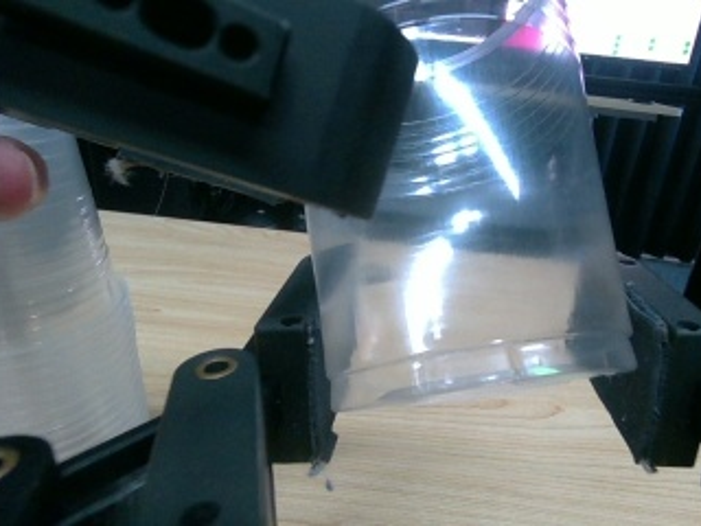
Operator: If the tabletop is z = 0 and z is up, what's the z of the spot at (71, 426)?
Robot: About 5.9 centimetres
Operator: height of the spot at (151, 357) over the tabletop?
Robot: About 0.0 centimetres
